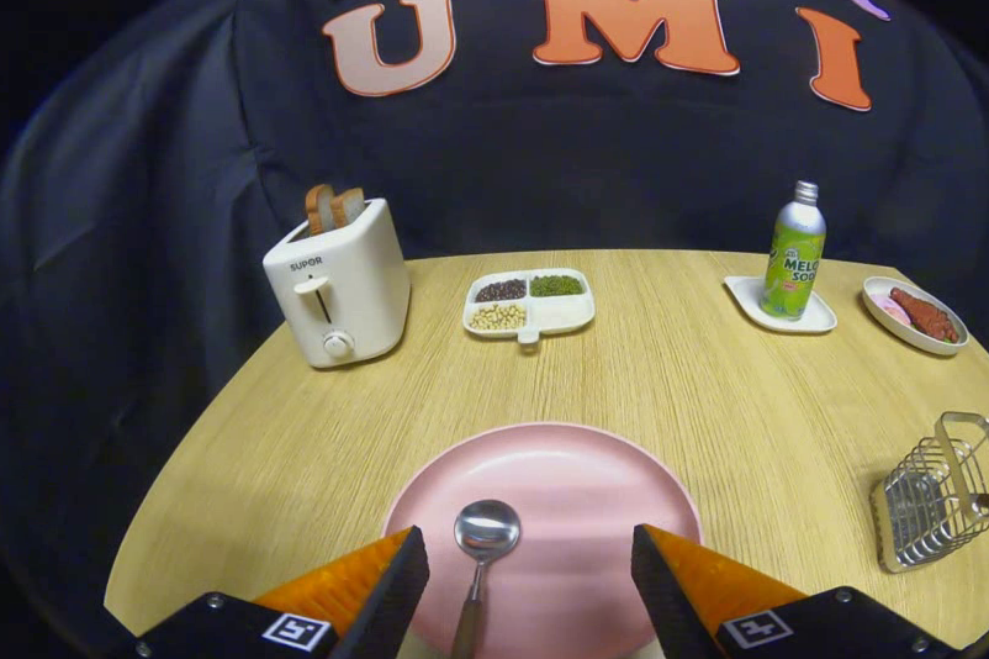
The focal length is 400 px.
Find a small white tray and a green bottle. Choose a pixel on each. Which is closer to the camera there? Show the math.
Small white tray: at (556, 311), depth ≈ 46.2 cm
Green bottle: at (798, 225), depth ≈ 34.8 cm
Depths: 34.8 < 46.2
Closer to the camera: green bottle
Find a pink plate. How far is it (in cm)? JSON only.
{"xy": [585, 484], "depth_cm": 28.0}
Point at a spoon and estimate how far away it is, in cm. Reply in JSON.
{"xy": [486, 521], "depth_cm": 25.3}
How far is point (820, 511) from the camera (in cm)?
23.2
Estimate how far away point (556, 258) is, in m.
0.626
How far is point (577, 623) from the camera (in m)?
0.196
